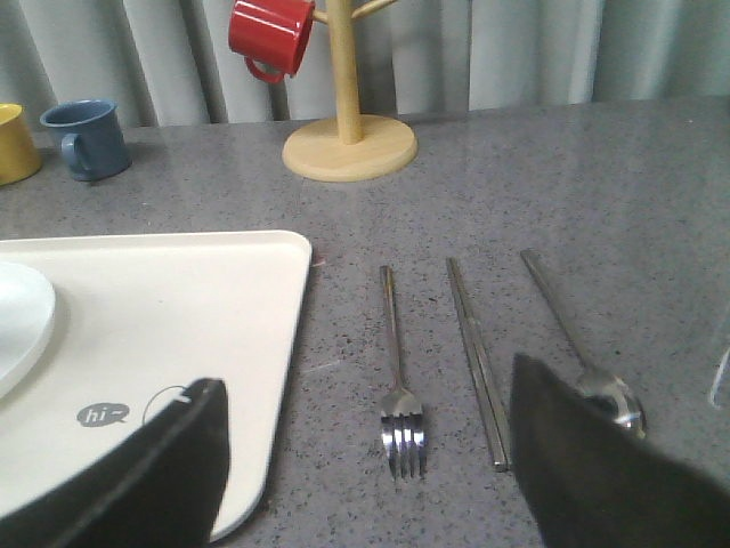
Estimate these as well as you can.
**Please tell me the depth of the spot at (171, 419) as seen from the camera. Measure in mm. Number only.**
94

**closer one? the spot at (637, 182) / the spot at (169, 86)**
spot at (637, 182)

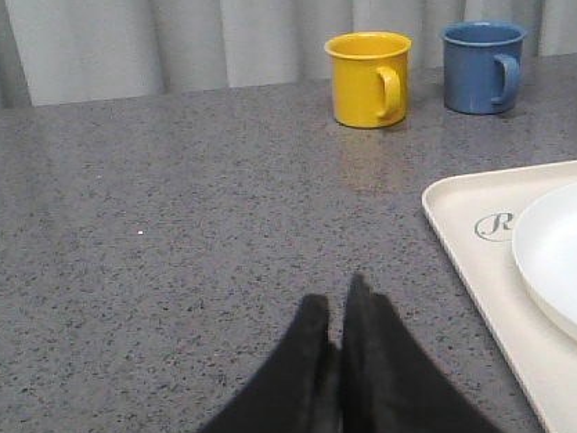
**Please tell me the depth of the spot at (115, 394) as seen from the camera. Measure in mm. Number only.**
338

**closer one? the spot at (383, 226) / the spot at (56, 108)**
spot at (383, 226)

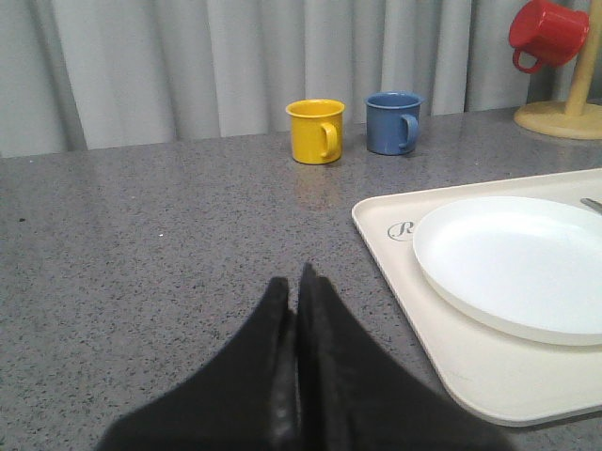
**Please tell me the depth of the spot at (23, 348) as seen from the camera. Measure in mm. Number only.**
330

**closer one? the spot at (21, 23) / the spot at (472, 249)**
spot at (472, 249)

